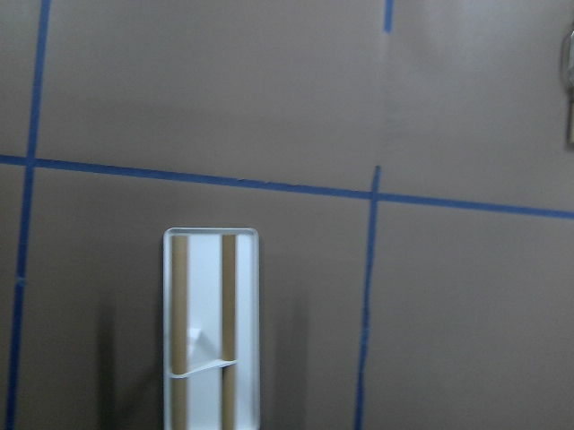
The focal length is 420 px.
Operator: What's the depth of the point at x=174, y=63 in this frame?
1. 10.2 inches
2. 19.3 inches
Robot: 2
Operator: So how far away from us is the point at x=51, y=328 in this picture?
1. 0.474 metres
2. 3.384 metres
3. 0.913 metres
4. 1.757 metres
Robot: 1
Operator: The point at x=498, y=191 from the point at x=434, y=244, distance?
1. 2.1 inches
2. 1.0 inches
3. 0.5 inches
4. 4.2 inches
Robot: 4
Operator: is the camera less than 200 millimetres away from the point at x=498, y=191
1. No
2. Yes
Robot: 1
